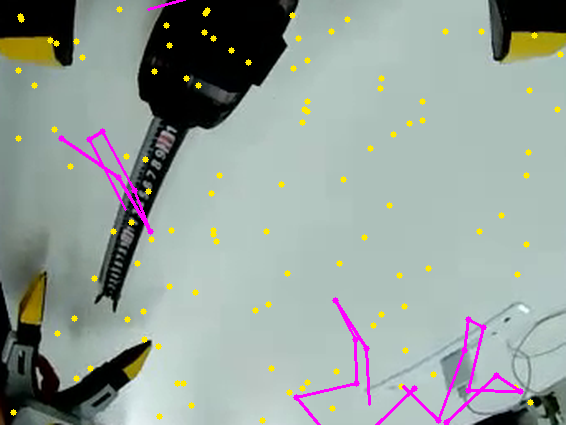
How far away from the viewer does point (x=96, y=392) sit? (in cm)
29.7 cm.
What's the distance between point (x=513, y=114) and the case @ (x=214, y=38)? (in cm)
21.4 cm.
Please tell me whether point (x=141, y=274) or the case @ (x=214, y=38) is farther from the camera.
Point (x=141, y=274).
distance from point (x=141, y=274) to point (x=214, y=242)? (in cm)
9.2 cm.
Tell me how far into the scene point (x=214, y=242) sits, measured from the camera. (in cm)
29.2 cm.
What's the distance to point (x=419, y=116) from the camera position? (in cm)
21.5 cm.
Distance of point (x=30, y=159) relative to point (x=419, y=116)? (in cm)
29.4 cm.
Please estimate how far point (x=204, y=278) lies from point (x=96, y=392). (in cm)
17.6 cm.
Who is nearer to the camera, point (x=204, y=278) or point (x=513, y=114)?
Point (x=513, y=114).
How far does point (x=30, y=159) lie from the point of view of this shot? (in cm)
23.0 cm.
